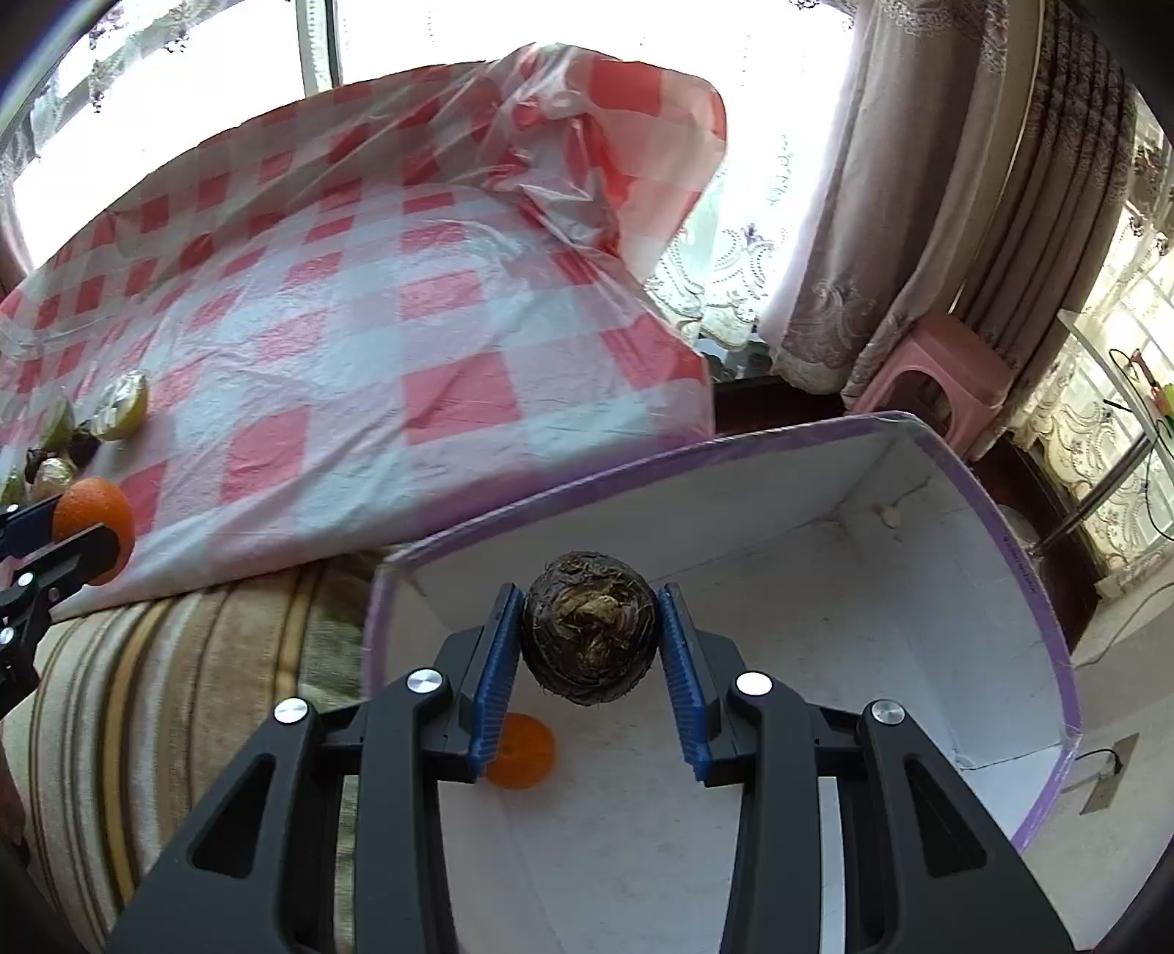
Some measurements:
<question>Where in the image do you see the purple-rimmed box, and how far from the camera (in cm)?</question>
<answer>(843, 609), 27cm</answer>
<question>Can you see a dark brown hairy round fruit?</question>
<answer>Yep.</answer>
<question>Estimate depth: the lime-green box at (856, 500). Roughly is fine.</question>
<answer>I can't find the lime-green box in this picture.</answer>
<question>At which pixel can you see a small orange, and how far away, in cm?</question>
<answer>(523, 752), 19cm</answer>
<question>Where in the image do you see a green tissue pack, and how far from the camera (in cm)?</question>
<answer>I can't spot any green tissue pack.</answer>
